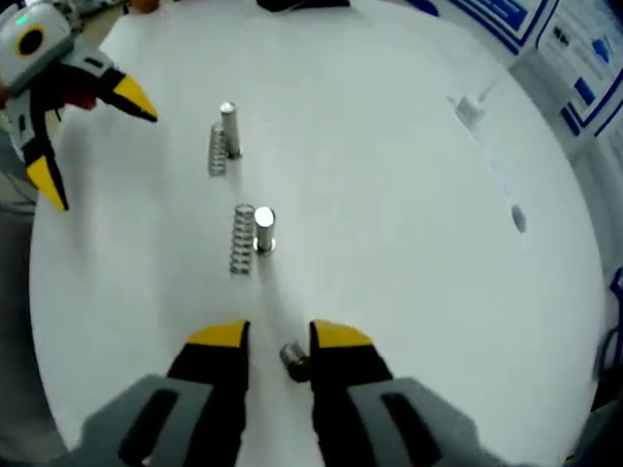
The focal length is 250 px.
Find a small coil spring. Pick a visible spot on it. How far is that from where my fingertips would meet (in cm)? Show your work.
Where the fingertips would meet: at (288, 318), depth ≈ 12.5 cm
Small coil spring: at (244, 226), depth ≈ 19.4 cm
Forward = object depth - fingertip depth = 19.4 - 12.5 = 6.9 cm
Right of the fingertips ≈ -3.3 cm
Down from the fingertips ≈ -4.5 cm
Distance = √(forward² + right² + down²) = √(6.9² + (-3.3)² + (-4.5)²) = 8.9 cm
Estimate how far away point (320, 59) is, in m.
0.306
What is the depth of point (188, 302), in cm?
16.6
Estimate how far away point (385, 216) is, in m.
0.207
